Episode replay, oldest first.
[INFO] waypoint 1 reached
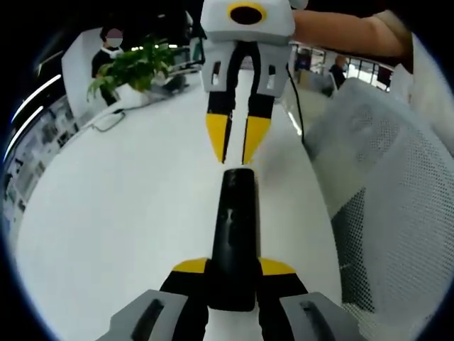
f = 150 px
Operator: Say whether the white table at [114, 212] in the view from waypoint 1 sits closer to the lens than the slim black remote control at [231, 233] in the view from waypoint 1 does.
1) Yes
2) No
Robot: 2
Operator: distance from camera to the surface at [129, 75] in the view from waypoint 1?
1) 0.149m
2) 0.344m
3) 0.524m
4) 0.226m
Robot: 2
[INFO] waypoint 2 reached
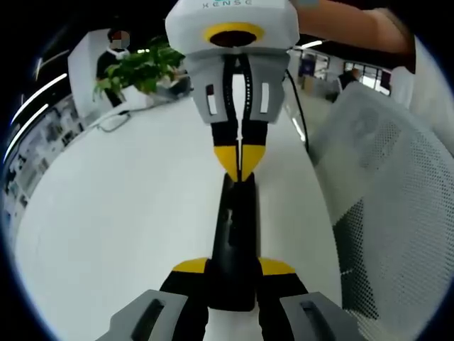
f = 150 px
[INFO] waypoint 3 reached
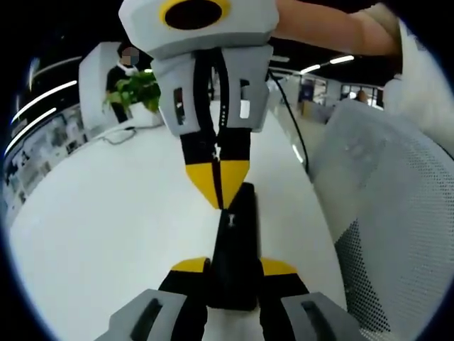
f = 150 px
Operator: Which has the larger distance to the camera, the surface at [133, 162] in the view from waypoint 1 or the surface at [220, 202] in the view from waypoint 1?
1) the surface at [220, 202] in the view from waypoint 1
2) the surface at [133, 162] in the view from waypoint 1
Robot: 2
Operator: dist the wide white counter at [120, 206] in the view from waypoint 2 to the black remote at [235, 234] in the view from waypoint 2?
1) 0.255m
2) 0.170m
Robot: 2
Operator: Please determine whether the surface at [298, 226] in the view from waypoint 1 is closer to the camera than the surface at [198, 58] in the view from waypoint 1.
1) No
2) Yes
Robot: 2
